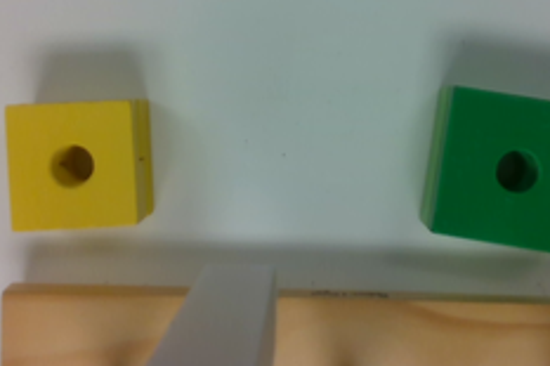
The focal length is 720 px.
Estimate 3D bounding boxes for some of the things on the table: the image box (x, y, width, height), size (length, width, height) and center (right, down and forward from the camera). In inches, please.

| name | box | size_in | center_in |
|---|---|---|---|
| yellow block | [5, 99, 148, 132] | [2.0, 1.9, 1.1] | [-3.0, -0.4, 11.7] |

